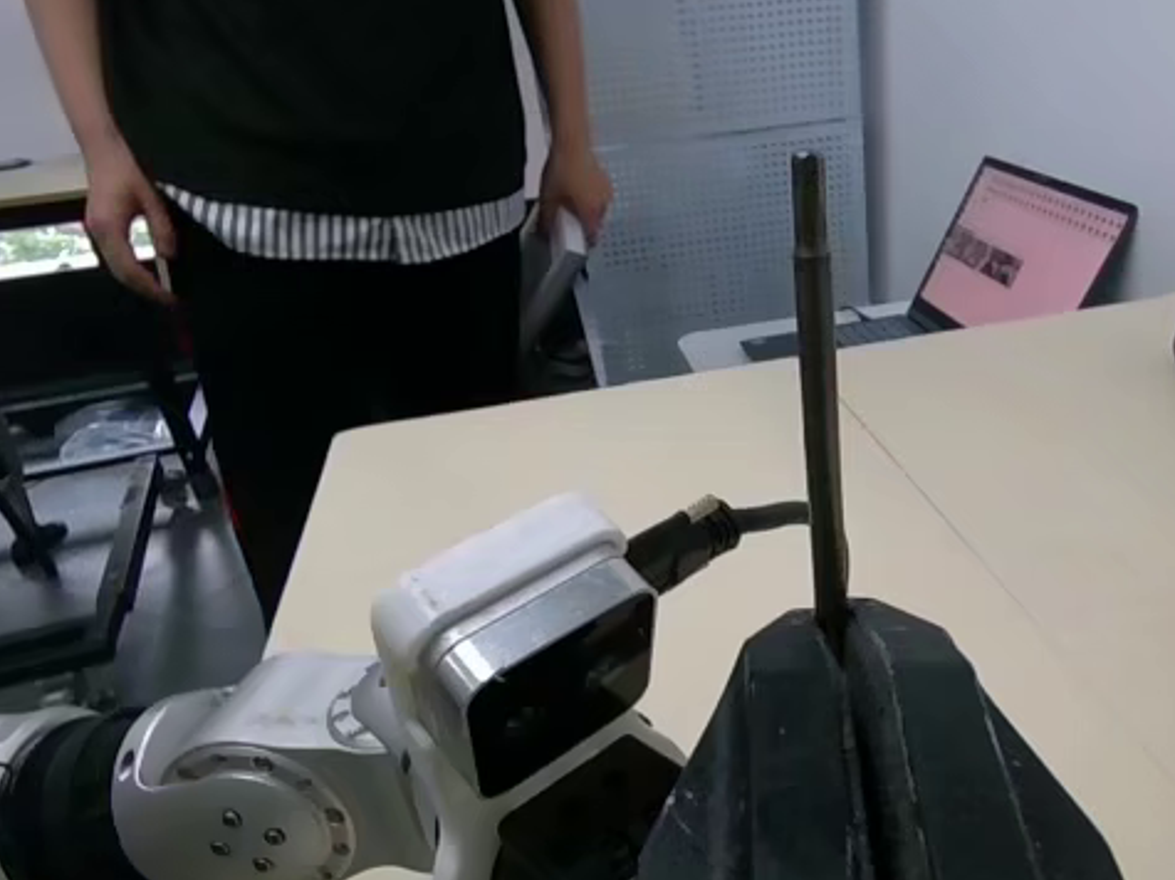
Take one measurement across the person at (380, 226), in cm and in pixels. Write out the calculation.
True size ≈ 47.3 cm
Endpoints: (140, 293), (603, 165)
Size in the image = √((603 − 140)² + (293 − 165)²) = 480 px
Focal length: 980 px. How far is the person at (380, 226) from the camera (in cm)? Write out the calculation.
Depth = focal length × true size ÷ size in the image = 980 × 47.3 ÷ 480 = 96.6 cm
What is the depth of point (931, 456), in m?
0.638
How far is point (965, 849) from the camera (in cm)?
6.3
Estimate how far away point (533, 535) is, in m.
0.178
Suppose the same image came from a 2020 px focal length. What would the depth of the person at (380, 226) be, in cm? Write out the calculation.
Depth = focal length × true size ÷ size in the image = 2020 × 47.3 ÷ 480 = 199.1 cm
